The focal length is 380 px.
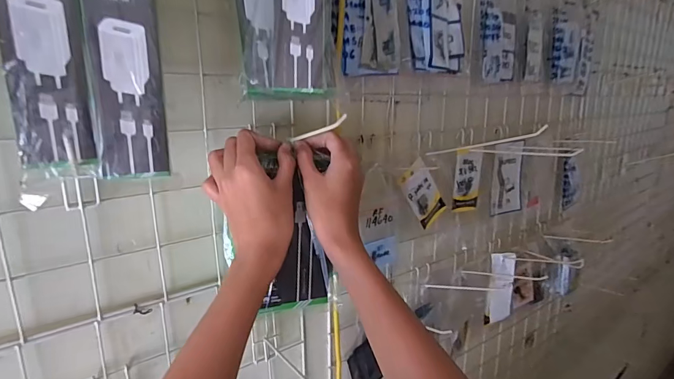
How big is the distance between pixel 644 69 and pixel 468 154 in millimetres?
839

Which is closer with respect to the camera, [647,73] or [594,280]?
[647,73]

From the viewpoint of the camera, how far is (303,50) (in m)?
0.331

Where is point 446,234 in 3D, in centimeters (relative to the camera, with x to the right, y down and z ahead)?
(19.0, 7.8, 66.3)

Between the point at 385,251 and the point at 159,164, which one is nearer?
the point at 159,164

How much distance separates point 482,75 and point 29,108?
0.605 metres

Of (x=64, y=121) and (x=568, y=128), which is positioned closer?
(x=64, y=121)

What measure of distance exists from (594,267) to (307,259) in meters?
1.184

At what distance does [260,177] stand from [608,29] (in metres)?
0.963

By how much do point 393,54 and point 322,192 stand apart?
0.247 meters

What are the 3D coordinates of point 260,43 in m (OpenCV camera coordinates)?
(-0.070, -0.134, 0.351)

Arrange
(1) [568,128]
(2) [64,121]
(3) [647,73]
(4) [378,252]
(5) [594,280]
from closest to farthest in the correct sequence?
(2) [64,121], (4) [378,252], (1) [568,128], (3) [647,73], (5) [594,280]

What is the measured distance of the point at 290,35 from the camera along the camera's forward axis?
0.328 m

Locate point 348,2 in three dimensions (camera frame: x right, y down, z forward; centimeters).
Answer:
(1.4, -21.8, 44.8)

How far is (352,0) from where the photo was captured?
450 mm

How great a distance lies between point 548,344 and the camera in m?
1.033

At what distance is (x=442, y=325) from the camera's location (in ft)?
2.304

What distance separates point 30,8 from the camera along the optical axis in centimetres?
23.7

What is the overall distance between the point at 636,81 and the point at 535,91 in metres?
0.577

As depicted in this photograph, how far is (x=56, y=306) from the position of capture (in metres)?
0.361

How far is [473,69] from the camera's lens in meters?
0.635

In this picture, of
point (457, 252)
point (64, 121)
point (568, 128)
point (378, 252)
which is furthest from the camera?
point (568, 128)

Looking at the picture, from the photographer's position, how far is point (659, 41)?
1.115 m
